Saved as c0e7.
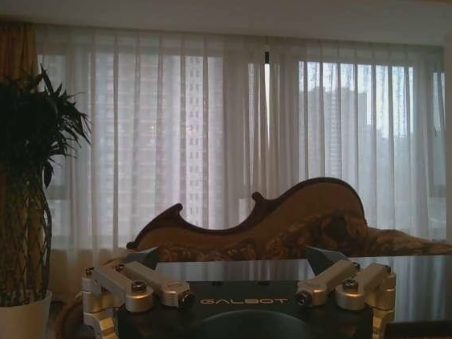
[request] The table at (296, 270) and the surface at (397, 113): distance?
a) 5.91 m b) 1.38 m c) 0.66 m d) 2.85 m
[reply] d
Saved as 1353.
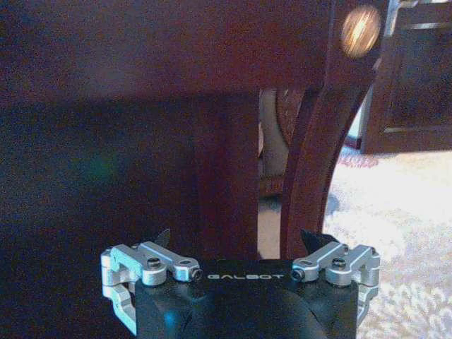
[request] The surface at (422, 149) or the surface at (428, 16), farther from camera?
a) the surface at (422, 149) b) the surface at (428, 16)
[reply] a
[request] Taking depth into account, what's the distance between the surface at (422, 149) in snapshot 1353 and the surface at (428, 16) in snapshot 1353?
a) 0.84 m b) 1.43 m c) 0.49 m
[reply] a
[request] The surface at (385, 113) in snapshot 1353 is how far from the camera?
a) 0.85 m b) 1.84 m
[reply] b
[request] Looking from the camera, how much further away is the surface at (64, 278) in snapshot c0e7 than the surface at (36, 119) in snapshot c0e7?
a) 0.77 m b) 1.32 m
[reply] a
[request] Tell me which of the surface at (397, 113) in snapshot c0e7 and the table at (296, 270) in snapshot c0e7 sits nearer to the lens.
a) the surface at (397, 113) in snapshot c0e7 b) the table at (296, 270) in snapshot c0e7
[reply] b
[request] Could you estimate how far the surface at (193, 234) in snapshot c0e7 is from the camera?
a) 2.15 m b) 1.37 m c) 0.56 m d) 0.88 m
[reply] a
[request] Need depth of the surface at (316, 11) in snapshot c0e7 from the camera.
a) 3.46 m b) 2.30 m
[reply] b
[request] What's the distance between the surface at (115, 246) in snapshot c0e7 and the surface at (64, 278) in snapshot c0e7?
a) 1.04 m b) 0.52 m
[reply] b
